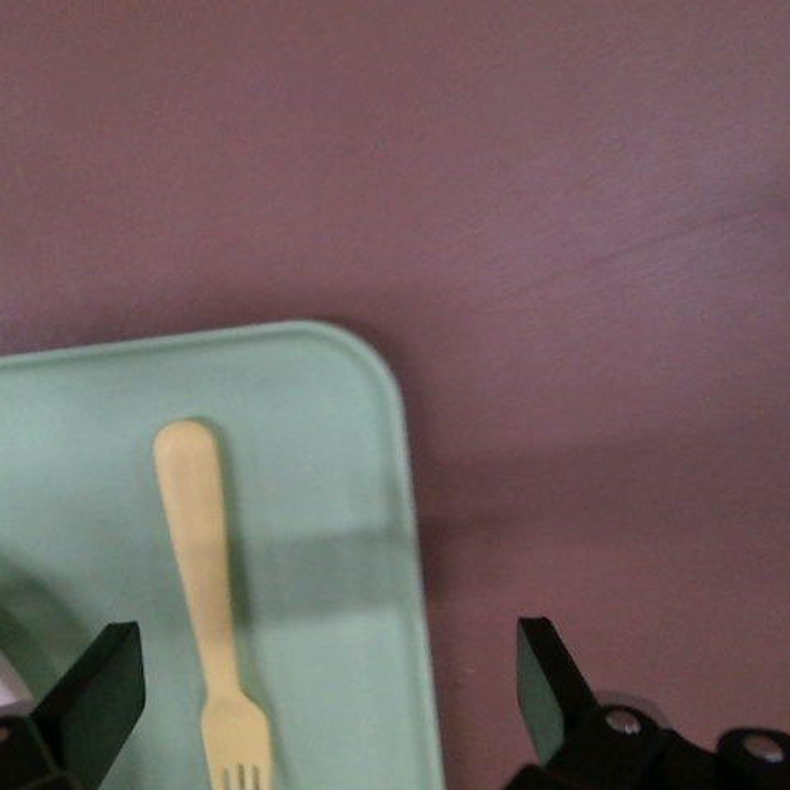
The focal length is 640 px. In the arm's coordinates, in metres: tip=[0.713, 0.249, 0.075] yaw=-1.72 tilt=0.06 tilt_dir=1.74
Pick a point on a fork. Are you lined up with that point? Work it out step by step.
Fork: pixel (234, 728)
Where the gripper would land: (352, 534)
Gap right in the picture: about -0.047 m
Gap up in the picture: about -0.078 m
Picture right, in the arm's axes = (cos(yaw), sin(yaw)) = (cos(-1.72), sin(-1.72)) = (-0.149, -0.989)
Picture up, in the arm's axes = (-sin(yaw), cos(yaw)) = (0.989, -0.149)
Move = gap right * picture right + gap up * picture up = -0.047 * (-0.149, -0.989) + (-0.078) * (0.989, -0.149) = (-0.070, 0.058) m
New position = tip + move = (0.713, 0.249) + (-0.070, 0.058) = (0.643, 0.307) m
Length of the move = sqrt((-0.070)^2 + 0.058^2) = 0.091 m
Lined up (within 0.02 m)? 0.091 >= 0.02, so no
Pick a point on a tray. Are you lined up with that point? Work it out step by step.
Tray: pixel (0, 484)
Where the gripper would land: (352, 534)
Gap right in the picture: about -0.131 m
Gap up in the picture: about 0.019 m
Picture right, in the arm's axes = (cos(yaw), sin(yaw)) = (cos(-1.72), sin(-1.72)) = (-0.149, -0.989)
Picture up, in the arm's axes = (-sin(yaw), cos(yaw)) = (0.989, -0.149)
Move = gap right * picture right + gap up * picture up = -0.131 * (-0.149, -0.989) + 0.019 * (0.989, -0.149) = (0.038, 0.127) m
New position = tip + move = (0.713, 0.249) + (0.038, 0.127) = (0.751, 0.376) m
Length of the move = sqrt(0.038^2 + 0.127^2) = 0.133 m
Lined up (within 0.02 m)? 0.133 >= 0.02, so no
